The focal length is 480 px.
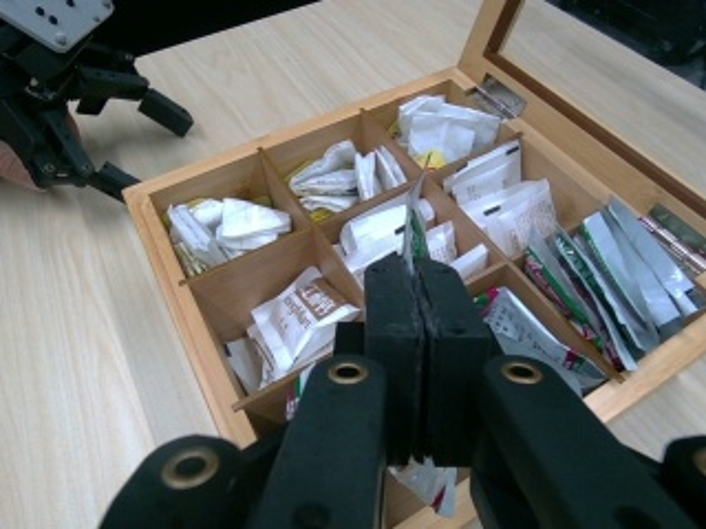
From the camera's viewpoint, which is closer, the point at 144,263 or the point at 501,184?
the point at 501,184

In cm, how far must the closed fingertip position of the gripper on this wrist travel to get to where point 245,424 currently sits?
10.9

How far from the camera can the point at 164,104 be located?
38.3cm

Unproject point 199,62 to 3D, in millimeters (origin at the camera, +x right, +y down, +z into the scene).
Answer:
(-151, -199, 476)

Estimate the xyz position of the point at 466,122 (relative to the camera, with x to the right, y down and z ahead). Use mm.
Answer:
(71, -88, 295)

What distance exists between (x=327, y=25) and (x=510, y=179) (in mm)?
327

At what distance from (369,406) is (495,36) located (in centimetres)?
30.5

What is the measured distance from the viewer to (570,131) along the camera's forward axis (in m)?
0.270

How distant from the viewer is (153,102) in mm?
382

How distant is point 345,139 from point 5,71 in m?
0.218

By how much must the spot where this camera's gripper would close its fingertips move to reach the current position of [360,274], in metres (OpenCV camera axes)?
(-0.007, -0.001, 0.143)

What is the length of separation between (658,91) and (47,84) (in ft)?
1.233

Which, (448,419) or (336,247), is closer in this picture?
(448,419)

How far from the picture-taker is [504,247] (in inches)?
10.35

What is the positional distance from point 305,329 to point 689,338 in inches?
6.70

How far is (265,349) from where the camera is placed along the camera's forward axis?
0.250 m

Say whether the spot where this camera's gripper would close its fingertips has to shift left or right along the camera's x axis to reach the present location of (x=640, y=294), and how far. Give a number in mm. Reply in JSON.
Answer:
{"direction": "right", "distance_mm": 110}

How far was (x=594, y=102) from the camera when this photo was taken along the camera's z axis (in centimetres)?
27.6

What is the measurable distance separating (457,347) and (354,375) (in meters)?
0.017

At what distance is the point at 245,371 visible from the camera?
266mm

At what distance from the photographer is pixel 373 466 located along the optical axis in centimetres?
5.4

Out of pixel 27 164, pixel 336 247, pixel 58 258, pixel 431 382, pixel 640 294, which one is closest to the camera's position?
pixel 431 382

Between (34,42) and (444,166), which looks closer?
(444,166)

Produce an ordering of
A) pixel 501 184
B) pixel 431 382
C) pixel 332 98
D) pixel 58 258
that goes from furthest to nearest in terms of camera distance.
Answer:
pixel 332 98
pixel 58 258
pixel 501 184
pixel 431 382

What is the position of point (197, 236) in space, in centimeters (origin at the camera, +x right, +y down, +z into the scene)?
(-7.9, -1.4, 24.7)

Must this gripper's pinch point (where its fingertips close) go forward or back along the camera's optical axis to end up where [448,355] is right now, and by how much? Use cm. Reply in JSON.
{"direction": "back", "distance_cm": 3.7}

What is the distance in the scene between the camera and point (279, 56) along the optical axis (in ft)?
1.574
